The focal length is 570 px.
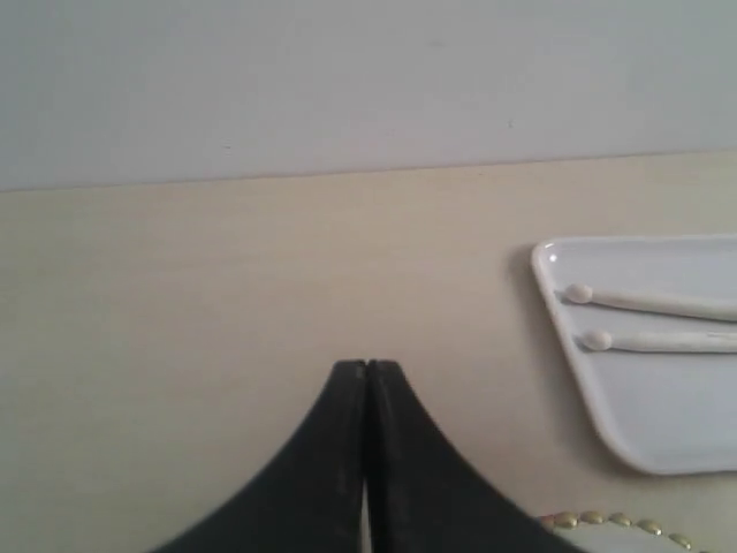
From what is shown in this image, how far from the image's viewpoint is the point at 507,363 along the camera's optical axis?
410 millimetres

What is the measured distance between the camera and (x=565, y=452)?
36.3 centimetres

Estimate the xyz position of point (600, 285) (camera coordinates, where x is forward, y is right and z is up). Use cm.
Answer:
(46.5, 19.1, -2.7)

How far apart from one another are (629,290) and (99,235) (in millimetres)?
442

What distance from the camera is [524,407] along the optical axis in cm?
38.5

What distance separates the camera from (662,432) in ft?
1.24

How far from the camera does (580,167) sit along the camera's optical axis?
57.5 centimetres

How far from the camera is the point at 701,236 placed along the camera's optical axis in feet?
1.64

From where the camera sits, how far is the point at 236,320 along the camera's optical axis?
428 millimetres

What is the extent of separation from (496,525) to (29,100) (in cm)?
49.8

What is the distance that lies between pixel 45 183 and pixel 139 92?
0.14 meters

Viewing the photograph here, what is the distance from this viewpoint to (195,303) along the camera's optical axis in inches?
17.24

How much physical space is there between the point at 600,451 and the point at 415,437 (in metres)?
0.33

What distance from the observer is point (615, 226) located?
0.52 metres

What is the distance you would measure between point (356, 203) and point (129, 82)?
0.21m

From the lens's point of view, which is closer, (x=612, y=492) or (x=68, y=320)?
(x=612, y=492)

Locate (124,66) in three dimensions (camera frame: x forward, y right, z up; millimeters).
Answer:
(439, -186, 142)

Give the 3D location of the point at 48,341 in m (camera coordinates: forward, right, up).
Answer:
(0.409, -0.227, -0.064)

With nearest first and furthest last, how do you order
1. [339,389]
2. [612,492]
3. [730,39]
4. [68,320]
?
[339,389], [612,492], [68,320], [730,39]

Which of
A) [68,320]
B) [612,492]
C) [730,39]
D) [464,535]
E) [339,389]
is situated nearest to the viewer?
[464,535]

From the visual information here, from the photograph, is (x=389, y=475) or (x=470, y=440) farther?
(x=470, y=440)

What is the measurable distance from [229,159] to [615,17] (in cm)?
35.3

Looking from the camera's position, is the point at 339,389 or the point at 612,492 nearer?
the point at 339,389
